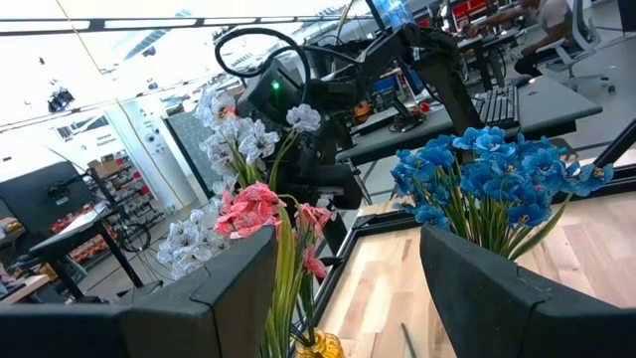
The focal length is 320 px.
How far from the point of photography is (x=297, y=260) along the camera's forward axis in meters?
0.255

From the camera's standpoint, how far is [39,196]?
245.7 cm

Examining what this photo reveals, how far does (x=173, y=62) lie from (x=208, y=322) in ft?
19.299

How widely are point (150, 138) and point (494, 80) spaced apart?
493.5 cm

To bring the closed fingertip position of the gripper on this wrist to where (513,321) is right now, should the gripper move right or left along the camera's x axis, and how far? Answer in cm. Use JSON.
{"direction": "right", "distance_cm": 2.7}

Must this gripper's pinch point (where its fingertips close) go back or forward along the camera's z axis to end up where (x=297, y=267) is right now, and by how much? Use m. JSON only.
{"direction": "forward", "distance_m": 0.146}

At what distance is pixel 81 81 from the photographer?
4.429 meters

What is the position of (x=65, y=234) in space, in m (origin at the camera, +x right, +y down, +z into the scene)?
(-2.004, 0.409, 2.494)

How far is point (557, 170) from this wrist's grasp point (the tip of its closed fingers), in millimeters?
238

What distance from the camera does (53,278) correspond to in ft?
8.100

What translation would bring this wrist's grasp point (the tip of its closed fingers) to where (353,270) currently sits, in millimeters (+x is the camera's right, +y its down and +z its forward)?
(65, 188, 639)

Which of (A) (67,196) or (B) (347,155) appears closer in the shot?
(B) (347,155)

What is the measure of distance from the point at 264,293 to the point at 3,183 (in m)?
3.149

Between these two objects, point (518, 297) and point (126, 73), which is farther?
point (126, 73)

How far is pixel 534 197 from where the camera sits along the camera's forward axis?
0.270 m

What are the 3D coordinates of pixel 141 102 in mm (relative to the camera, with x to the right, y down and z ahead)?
(-2782, -1226, 4959)

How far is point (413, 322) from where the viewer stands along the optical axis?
0.539 m

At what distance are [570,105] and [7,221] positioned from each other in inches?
143.49

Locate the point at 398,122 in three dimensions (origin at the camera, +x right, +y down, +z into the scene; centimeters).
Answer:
(27.9, -21.1, 114.8)

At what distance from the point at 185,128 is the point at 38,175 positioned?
3.055 metres

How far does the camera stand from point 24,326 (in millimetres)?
35

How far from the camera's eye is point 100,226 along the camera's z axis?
2.732 metres

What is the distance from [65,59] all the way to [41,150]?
1265 mm

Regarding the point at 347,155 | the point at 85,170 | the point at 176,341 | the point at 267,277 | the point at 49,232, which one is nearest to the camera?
the point at 176,341

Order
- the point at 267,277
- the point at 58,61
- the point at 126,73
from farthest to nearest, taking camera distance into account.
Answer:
1. the point at 126,73
2. the point at 58,61
3. the point at 267,277

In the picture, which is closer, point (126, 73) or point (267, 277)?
point (267, 277)

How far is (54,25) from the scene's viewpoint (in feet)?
7.949
